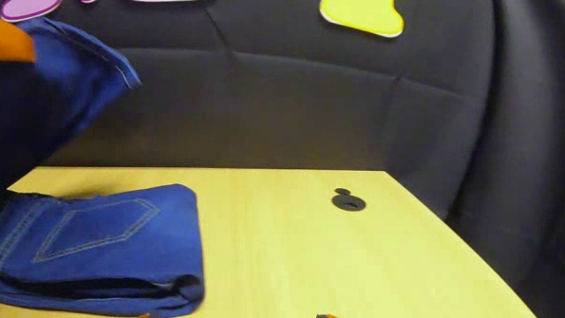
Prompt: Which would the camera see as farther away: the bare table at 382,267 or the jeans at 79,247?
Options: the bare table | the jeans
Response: the bare table

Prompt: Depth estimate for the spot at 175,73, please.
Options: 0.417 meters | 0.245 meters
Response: 0.417 meters

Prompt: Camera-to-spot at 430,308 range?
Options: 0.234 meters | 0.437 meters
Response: 0.234 meters

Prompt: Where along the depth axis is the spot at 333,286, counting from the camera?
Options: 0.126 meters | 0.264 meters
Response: 0.264 meters

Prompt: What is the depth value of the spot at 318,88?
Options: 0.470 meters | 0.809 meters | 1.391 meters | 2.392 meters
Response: 0.470 meters

